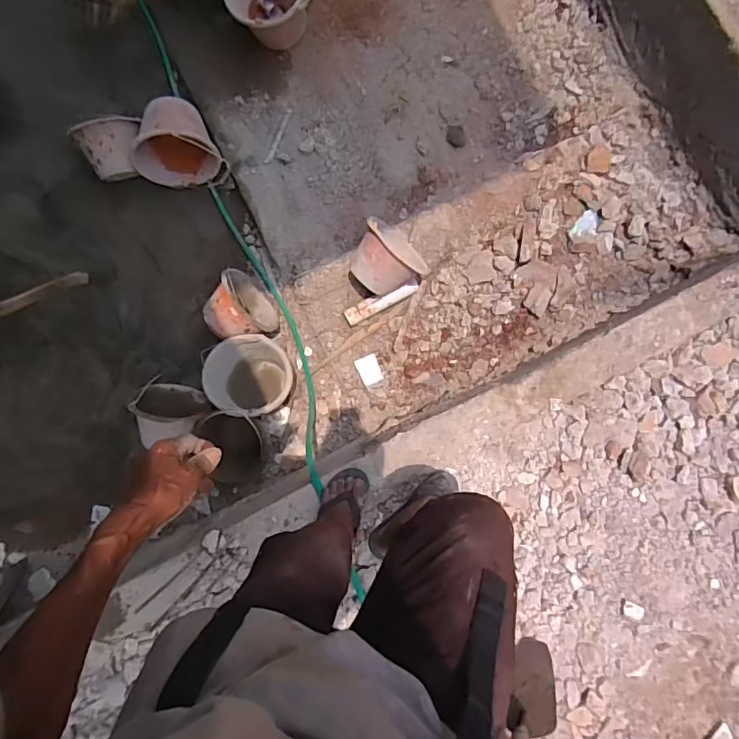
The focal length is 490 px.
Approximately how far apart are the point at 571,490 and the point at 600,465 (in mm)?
102

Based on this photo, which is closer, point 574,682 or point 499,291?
point 574,682

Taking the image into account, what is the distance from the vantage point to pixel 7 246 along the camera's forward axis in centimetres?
173.9

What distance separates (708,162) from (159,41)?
1.948 metres

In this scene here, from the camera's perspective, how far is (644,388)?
1.277m

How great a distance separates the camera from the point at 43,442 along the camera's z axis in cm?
177.8

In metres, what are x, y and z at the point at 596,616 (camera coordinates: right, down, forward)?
(0.579, 0.629, 1.237)

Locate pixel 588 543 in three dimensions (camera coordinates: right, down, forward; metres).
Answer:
(0.567, 0.450, 1.256)

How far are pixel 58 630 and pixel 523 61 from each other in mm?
1956

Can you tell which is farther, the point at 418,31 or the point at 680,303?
the point at 418,31

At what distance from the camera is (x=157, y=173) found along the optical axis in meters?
1.680

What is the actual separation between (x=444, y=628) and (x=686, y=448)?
1007 mm

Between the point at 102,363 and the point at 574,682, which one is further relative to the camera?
the point at 102,363

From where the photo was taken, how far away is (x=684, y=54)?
1.457 m

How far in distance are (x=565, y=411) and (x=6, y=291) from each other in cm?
189.4

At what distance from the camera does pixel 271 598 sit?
1.842 feet

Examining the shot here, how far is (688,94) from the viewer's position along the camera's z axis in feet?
4.927

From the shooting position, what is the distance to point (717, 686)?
121.8 cm

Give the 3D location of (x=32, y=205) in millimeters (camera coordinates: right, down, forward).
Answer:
(-1225, -596, 1764)

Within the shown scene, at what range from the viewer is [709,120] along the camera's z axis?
4.855ft

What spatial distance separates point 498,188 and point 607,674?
1.458m
